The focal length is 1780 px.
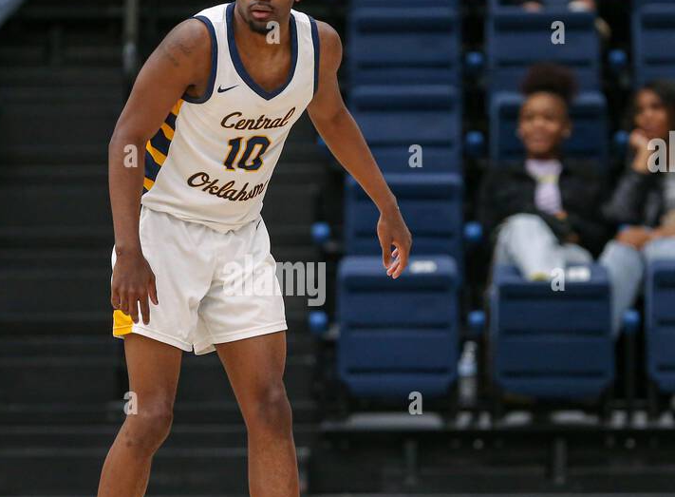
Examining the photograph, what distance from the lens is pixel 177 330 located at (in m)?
4.51

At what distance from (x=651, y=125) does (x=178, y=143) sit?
361cm

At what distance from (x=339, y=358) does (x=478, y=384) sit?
63 cm

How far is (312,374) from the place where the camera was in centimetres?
766

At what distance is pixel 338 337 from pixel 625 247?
1.24 metres

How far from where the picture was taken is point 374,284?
7.12 meters

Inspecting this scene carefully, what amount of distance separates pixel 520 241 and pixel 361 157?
2524 millimetres

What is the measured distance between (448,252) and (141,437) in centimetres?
350

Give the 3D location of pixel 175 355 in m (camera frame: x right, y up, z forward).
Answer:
(-0.42, -0.27, 4.55)

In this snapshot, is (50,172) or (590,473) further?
(50,172)

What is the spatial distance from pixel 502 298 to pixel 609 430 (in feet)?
2.26

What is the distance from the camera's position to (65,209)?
848cm

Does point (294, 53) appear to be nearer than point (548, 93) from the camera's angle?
Yes

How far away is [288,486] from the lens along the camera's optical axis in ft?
14.8

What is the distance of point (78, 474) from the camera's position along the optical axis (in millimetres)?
7181

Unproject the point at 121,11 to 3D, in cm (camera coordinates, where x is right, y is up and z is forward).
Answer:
(-118, 128, 971)

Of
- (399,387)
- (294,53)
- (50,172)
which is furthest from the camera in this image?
(50,172)

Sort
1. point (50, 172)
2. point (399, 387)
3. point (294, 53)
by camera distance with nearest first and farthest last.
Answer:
1. point (294, 53)
2. point (399, 387)
3. point (50, 172)

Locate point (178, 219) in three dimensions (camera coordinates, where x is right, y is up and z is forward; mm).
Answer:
(-409, 74, 4593)

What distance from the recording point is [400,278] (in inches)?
276

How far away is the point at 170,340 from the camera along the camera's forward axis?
451 cm

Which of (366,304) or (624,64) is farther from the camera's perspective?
(624,64)

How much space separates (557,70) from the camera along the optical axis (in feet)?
25.7
